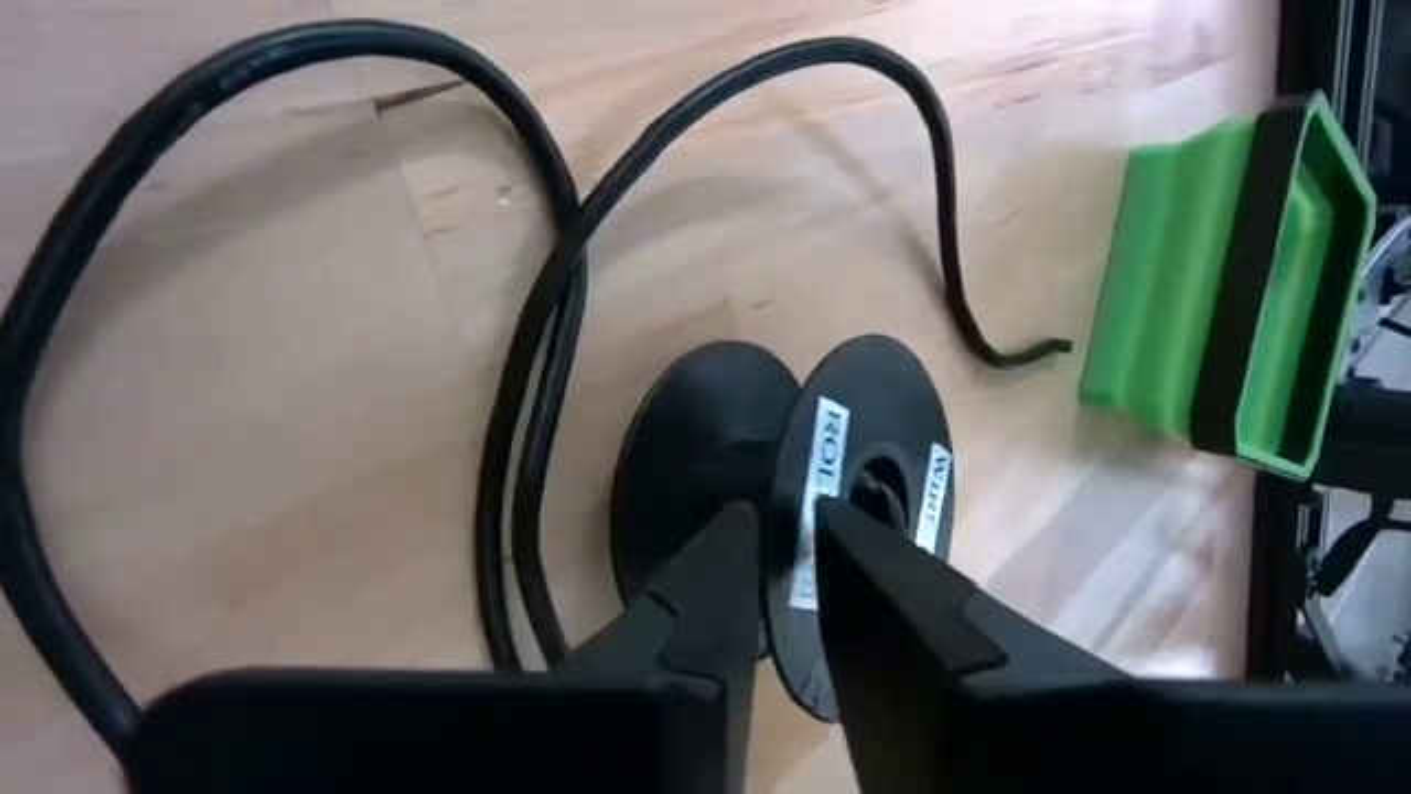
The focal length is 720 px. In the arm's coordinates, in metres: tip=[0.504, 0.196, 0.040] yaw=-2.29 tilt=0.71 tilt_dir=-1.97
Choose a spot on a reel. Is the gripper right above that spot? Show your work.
Reel: at (849, 477)
Going straight down, the gripper lands at: (625, 475)
Error right in the picture ≈ 0.019 m
Error up in the picture ≈ 0.004 m
Picture right, in the arm's axes = (cos(yaw), sin(yaw)) = (cos(-2.29), sin(-2.29)) = (-0.659, -0.752)
Picture up, in the arm's axes = (-sin(yaw), cos(yaw)) = (0.752, -0.659)
Move = error right · picture right + error up · picture up = 0.019 · (-0.659, -0.752) + 0.004 · (0.752, -0.659) = (-0.010, -0.017) m
Target = tip + move = (0.504, 0.196) + (-0.010, -0.017) = (0.494, 0.179) m
Distance to move = √((-0.010)² + (-0.017)²) = 0.01972 m
Lined up (within 0.02 m)? 0.01972 < 0.02, so yes
